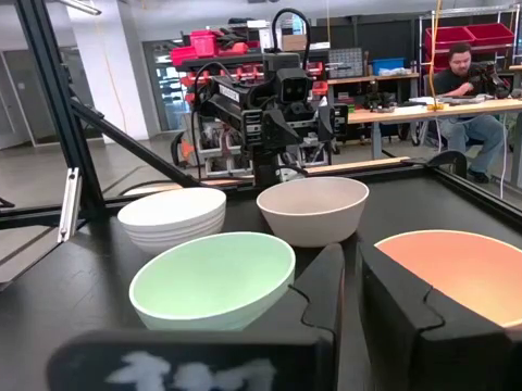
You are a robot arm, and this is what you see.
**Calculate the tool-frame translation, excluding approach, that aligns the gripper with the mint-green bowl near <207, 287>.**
Go 5.0 inches to the left and 6.7 inches down.

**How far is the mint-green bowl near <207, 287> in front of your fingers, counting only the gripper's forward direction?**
Looks like 8.9 inches.

